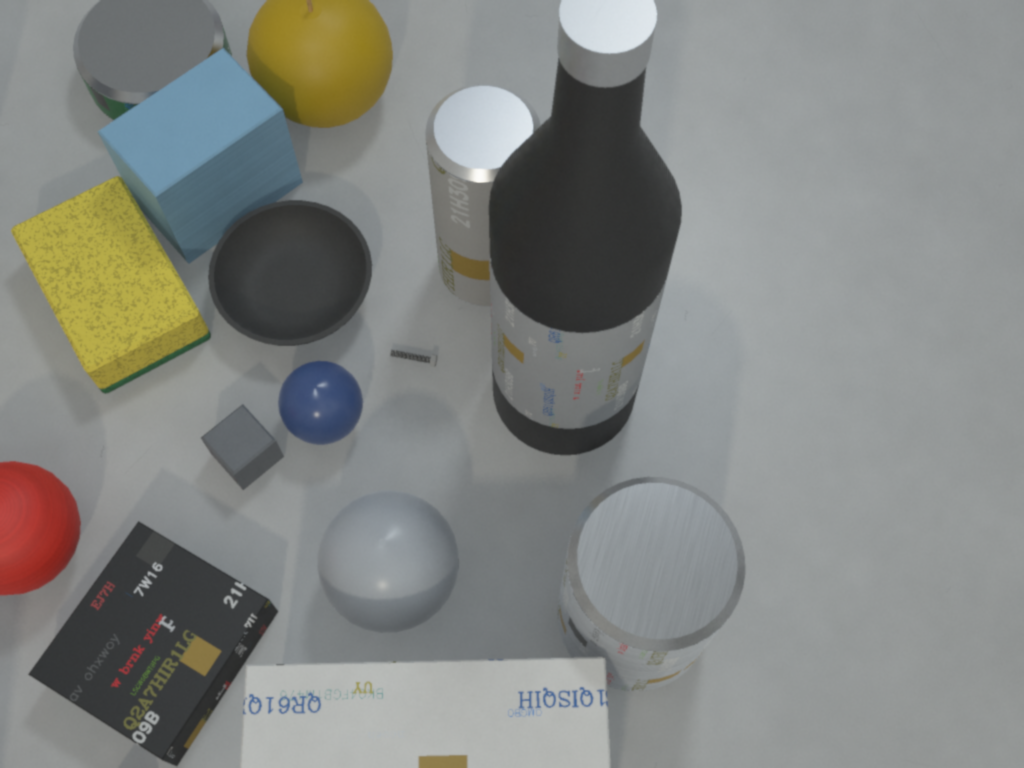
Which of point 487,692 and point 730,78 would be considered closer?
point 487,692

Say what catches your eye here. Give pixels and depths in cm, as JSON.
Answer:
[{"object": "can", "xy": [649, 580], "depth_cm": 50.9}, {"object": "cube", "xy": [242, 446], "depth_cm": 61.8}]

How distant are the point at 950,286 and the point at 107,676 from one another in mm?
480

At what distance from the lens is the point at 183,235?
66.3 cm

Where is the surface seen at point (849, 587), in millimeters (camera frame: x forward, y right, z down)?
(620, 168, 101)

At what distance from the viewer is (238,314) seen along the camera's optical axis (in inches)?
26.11

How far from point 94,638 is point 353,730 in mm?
148

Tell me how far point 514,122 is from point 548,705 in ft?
0.844

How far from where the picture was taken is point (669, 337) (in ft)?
2.206

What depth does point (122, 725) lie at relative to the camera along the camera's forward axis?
564mm

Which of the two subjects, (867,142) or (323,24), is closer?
(323,24)

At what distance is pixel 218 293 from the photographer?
2.162ft

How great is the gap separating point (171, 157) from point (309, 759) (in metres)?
0.307

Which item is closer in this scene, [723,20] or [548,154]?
[548,154]

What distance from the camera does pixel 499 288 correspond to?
51.6cm

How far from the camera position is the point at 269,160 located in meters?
0.667

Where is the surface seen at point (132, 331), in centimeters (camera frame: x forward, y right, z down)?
(63.6, -19.4, -2.7)

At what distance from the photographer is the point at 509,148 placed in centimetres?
56.0
